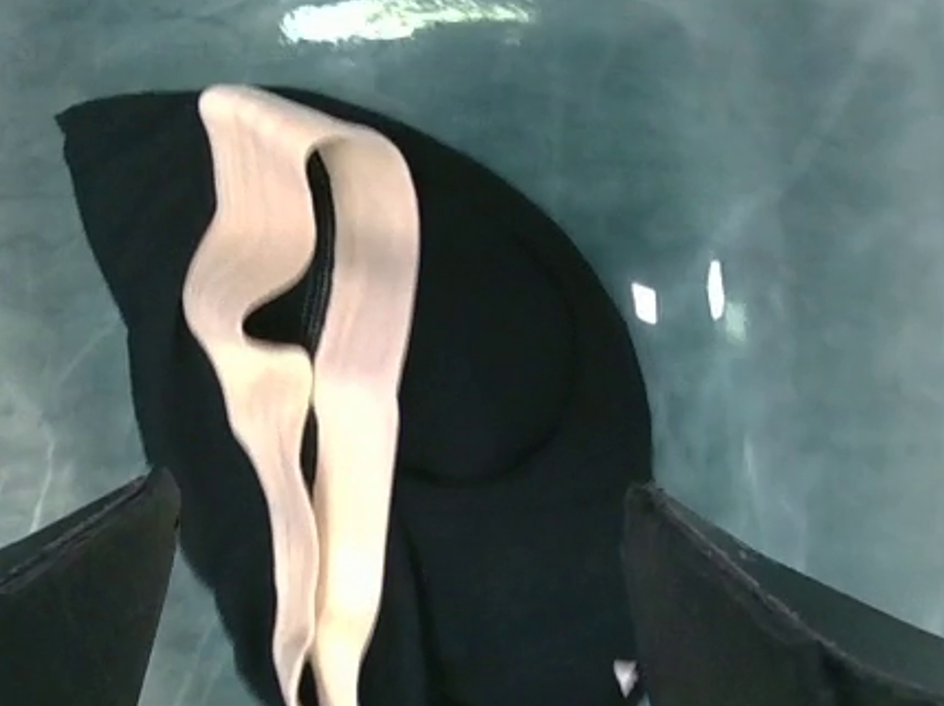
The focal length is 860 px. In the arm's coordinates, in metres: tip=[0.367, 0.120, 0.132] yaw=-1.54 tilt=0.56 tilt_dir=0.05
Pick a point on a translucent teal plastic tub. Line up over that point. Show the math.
Translucent teal plastic tub: pixel (760, 78)
Spot straight below the gripper: (419, 349)
Gap right in the image ≈ 0.092 m
Gap up in the image ≈ 0.074 m
Image right, in the arm's axes = (cos(yaw), sin(yaw)) = (cos(-1.54), sin(-1.54)) = (0.031, -1.000)
Image up, in the arm's axes = (-sin(yaw), cos(yaw)) = (1.000, 0.031)
Move = gap right × image right + gap up × image up = 0.092 × (0.031, -1.000) + 0.074 × (1.000, 0.031) = (0.077, -0.090) m
New position = tip + move = (0.367, 0.120) + (0.077, -0.090) = (0.444, 0.030) m
Distance to move = √(0.077² + (-0.090)²) = 0.118 m
Lined up already (within 0.02 m)? 0.118 ≥ 0.02, so no
